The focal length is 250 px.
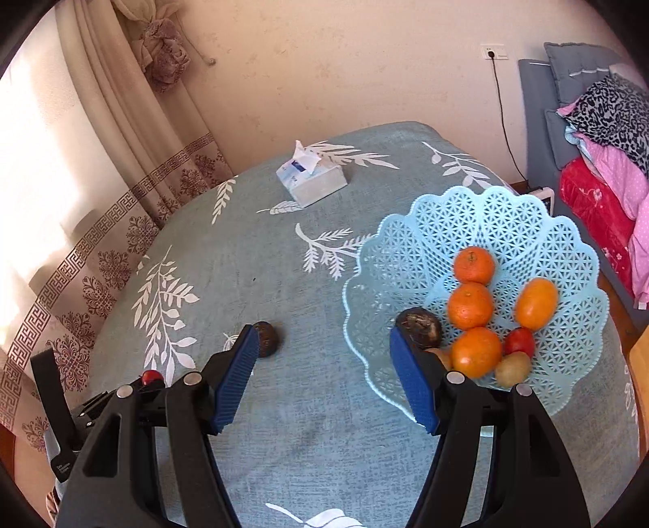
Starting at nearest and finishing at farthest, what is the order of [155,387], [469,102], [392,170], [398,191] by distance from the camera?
[155,387], [398,191], [392,170], [469,102]

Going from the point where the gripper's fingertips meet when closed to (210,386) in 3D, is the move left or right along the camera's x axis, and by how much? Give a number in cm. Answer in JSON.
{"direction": "left", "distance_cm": 3.9}

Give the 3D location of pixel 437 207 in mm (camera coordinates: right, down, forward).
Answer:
(115, -59, 226)

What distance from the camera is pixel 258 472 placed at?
0.494 feet

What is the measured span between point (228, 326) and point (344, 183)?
0.953ft

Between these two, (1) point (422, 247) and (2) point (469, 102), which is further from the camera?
(2) point (469, 102)

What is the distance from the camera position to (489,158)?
1.093 m

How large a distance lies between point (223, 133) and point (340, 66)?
65.3 cm

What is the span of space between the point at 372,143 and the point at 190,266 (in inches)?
17.76

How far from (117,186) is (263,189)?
1.554ft

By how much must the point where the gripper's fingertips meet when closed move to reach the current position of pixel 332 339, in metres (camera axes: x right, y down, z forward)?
(0.009, 0.032, 0.099)

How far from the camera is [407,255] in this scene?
23.1cm

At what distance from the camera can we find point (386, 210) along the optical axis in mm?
330

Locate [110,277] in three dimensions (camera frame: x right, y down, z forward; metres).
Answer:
(-0.590, 0.029, 0.512)

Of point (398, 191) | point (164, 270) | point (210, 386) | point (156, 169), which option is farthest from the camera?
point (156, 169)

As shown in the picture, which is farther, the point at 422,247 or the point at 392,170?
the point at 392,170

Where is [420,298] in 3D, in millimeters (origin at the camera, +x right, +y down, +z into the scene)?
(92, 30, 220)

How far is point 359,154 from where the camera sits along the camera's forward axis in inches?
19.07

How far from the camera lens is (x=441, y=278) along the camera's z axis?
224 mm

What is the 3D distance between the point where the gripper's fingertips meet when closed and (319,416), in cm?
9.9

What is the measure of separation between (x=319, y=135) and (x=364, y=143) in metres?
0.694

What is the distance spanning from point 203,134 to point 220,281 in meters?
1.006

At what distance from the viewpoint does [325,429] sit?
0.169m

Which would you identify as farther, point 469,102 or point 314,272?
point 469,102

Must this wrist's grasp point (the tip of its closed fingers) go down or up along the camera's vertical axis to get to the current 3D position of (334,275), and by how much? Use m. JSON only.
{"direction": "up", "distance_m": 0.027}

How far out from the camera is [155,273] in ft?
1.510

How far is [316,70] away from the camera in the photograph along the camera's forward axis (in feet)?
2.844
